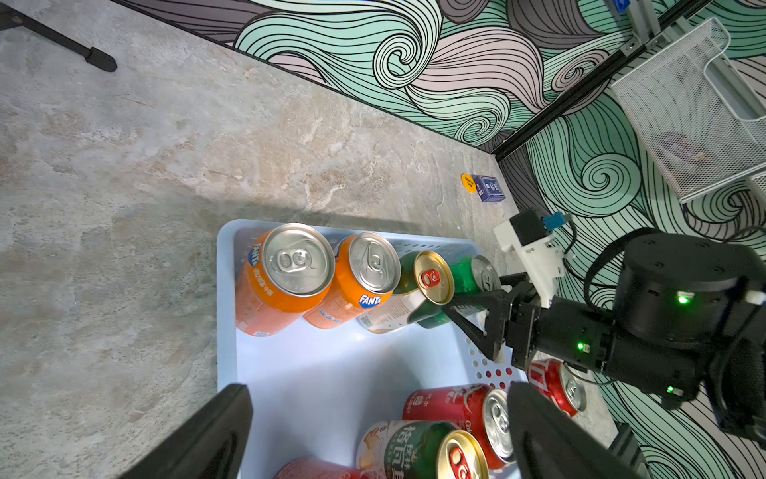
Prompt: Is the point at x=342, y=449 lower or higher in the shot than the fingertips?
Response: lower

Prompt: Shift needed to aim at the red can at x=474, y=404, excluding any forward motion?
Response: right 3.4 inches, then down 5.6 inches

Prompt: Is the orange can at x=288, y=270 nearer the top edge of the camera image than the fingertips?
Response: yes

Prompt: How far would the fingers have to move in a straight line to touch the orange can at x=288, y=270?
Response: 4.6 inches

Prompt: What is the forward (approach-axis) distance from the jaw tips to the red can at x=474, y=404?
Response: 3.6 inches

